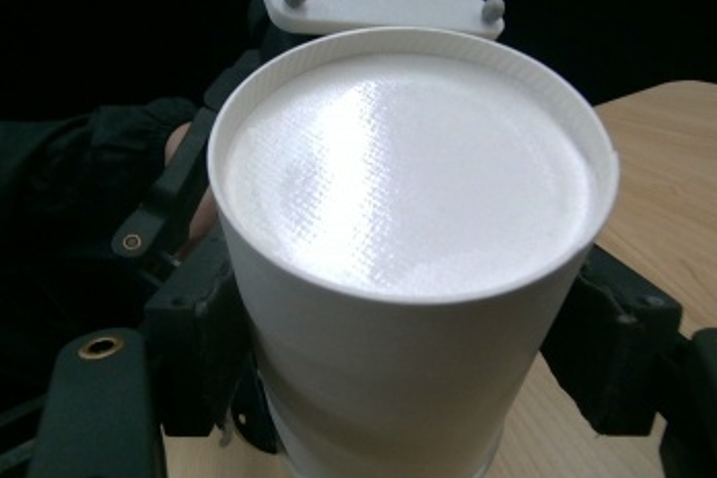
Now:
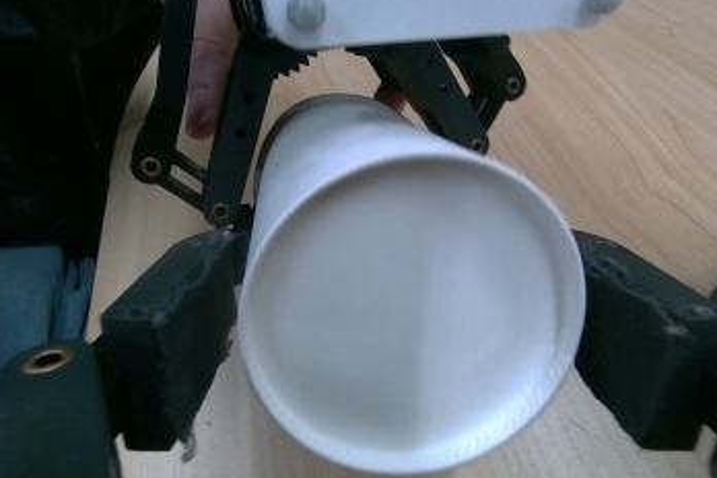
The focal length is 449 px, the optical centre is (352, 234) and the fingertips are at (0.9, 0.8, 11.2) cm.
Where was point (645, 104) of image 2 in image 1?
[660, 255]
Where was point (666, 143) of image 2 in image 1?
[687, 291]
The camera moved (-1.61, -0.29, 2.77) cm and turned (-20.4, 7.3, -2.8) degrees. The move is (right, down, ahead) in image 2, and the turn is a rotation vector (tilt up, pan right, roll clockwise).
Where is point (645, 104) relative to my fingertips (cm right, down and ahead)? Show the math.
Same point in image 1: (660, 255)
Lens distortion: small
With the camera's turn undone = (660, 255) rotated by (20.4, -7.3, 2.8) degrees = (595, 109)
Disparity in x = 595 - 645 = -50 px
Pixels from centre = 595 - 352 = 243 px
Depth = (focal length · move right - pixels from centre · move ahead) / disparity = (449 · (-1.61) - 243 · 2.77) / (-50) = (-722.89 - 673.11) / (-50) = -1396 / (-50) = 27.9 cm
Right of the camera ≈ 18.4 cm
Down from the camera ≈ -8.2 cm
Offset = (right, down, depth) - fingertips = (18.4, -8.2, 27.9) - (0.9, 0.8, 11.2) = (17.5, -9.0, 16.7) cm
If I closed now, would that point be between the fingertips? no
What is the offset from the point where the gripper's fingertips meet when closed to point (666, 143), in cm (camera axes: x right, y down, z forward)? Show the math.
Same point in image 1: (687, 291)
Lens distortion: small
With the camera's turn undone = (687, 291) rotated by (20.4, -7.3, 2.8) degrees = (609, 145)
Disparity in x = 609 - 666 = -57 px
Pixels from centre = 609 - 352 = 257 px
Depth = (focal length · move right - pixels from centre · move ahead) / disparity = (449 · (-1.61) - 257 · 2.77) / (-57) = (-722.89 - 711.89) / (-57) = -1434.78 / (-57) = 25.2 cm
Right of the camera ≈ 17.8 cm
Down from the camera ≈ -5.2 cm
Offset = (right, down, depth) - fingertips = (17.8, -5.2, 25.2) - (0.9, 0.8, 11.2) = (16.9, -6.0, 14.0) cm
If I closed now, would that point be between the fingertips? no
